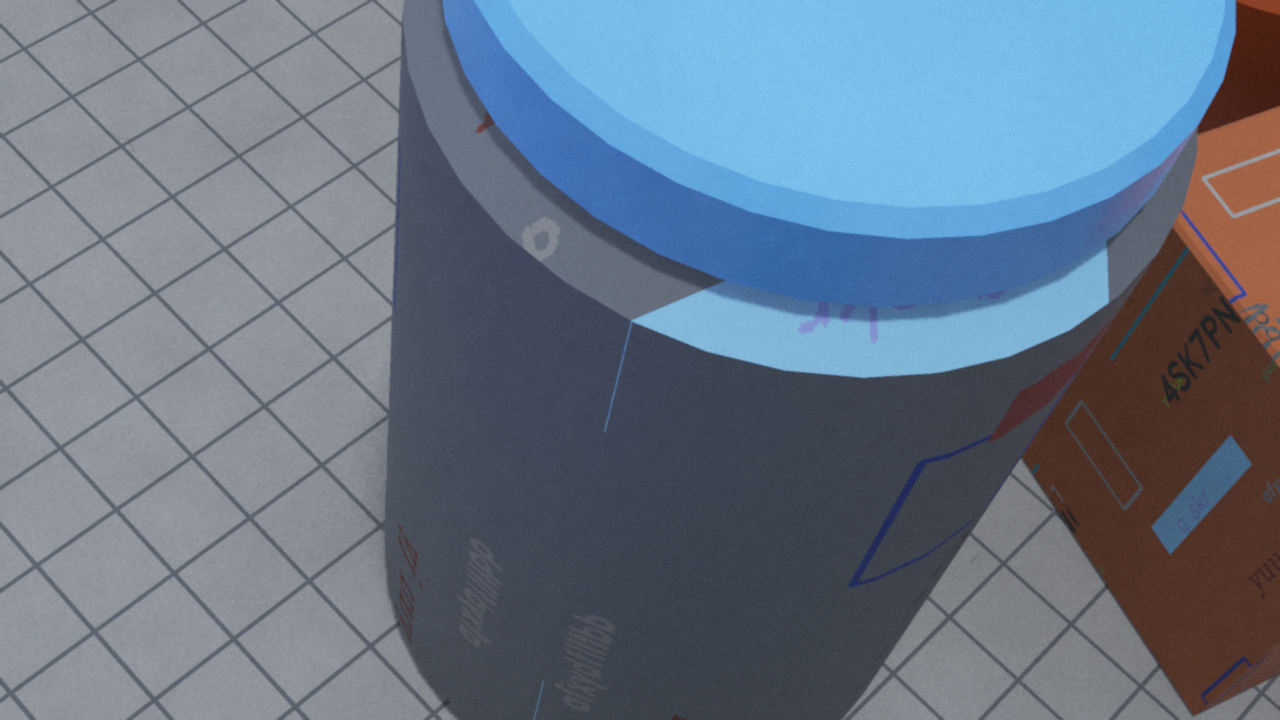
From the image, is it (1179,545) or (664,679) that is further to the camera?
(1179,545)

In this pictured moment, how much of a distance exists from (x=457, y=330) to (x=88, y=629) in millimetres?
120

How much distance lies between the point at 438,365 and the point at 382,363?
112mm

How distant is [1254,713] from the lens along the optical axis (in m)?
0.303

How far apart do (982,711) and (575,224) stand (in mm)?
160

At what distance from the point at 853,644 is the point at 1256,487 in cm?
7.3

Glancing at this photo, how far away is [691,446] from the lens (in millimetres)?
183

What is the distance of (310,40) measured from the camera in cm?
35.4

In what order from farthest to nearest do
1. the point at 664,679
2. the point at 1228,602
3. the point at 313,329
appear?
the point at 313,329, the point at 1228,602, the point at 664,679

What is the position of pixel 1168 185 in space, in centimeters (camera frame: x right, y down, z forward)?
(5.6, -1.9, 18.4)

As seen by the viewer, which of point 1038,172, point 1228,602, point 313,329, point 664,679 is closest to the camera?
point 1038,172

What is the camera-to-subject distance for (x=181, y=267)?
32.1 cm

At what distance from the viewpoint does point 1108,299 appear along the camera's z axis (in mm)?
178

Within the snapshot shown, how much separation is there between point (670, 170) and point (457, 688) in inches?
5.41

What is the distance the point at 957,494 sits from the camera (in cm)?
20.4

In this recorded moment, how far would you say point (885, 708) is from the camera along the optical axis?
294 mm

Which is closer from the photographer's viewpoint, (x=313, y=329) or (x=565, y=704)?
(x=565, y=704)

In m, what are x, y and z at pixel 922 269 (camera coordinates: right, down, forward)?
(0.026, -0.008, 0.160)

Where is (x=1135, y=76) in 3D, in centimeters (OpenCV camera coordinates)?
(4.8, -2.7, 16.8)

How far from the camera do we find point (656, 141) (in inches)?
6.12

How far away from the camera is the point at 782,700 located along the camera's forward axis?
0.811ft

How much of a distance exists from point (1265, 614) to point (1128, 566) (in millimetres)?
33

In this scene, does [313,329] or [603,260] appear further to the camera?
[313,329]
